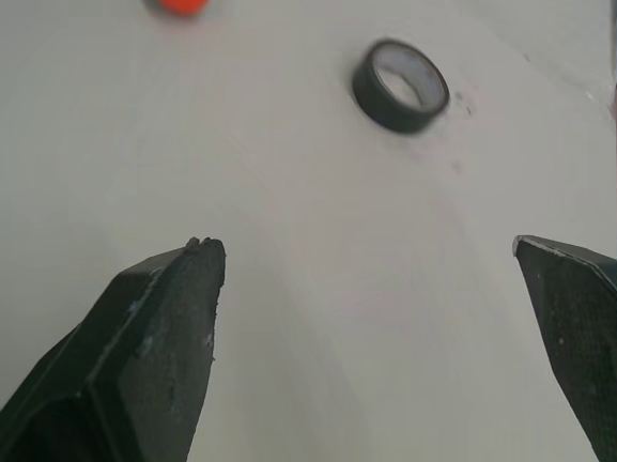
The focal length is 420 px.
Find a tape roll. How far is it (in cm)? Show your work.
Pixel: (400, 88)
Opposite edges: (366, 55), (431, 120)
Size in pixels = √((431 - 366)² + (120 - 55)²) = 92 px
True size ≈ 4.6 cm
Distance from the camera = focal length × true size / size in pixels = 420 × 4.6 / 92 = 21.0 cm
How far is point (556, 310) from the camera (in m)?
0.082
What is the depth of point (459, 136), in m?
0.228
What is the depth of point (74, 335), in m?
0.058
